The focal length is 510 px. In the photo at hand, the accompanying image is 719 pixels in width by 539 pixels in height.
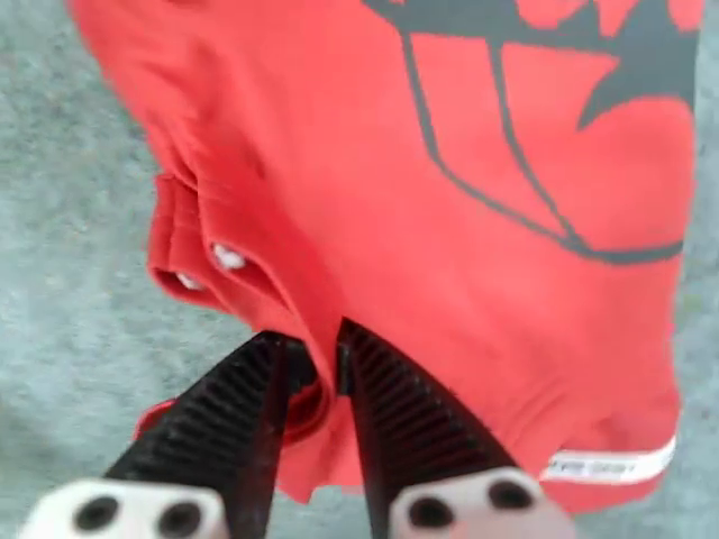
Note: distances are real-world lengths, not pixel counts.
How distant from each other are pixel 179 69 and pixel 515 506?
12.2cm

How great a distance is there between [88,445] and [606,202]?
233mm

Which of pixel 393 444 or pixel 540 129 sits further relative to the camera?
pixel 540 129

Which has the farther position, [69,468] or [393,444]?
[69,468]

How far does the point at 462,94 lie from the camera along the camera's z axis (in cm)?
12.6

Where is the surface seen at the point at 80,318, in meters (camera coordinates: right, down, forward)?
(-0.104, 0.021, 0.195)

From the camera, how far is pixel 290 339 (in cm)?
12.4

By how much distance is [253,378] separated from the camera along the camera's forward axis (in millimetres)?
107

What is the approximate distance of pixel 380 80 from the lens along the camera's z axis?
0.128 meters

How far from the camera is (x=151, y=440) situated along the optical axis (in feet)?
0.288

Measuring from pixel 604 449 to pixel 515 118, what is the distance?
4.16 inches

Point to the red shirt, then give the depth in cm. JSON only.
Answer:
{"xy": [472, 258], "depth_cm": 14.6}

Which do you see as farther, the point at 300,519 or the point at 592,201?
the point at 300,519

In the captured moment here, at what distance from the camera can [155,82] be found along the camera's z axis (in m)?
0.132

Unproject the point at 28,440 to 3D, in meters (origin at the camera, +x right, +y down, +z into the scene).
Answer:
(-0.150, 0.082, 0.235)

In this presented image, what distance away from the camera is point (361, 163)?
0.138 meters

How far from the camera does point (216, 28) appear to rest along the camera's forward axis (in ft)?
0.415

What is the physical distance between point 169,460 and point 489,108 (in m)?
0.104
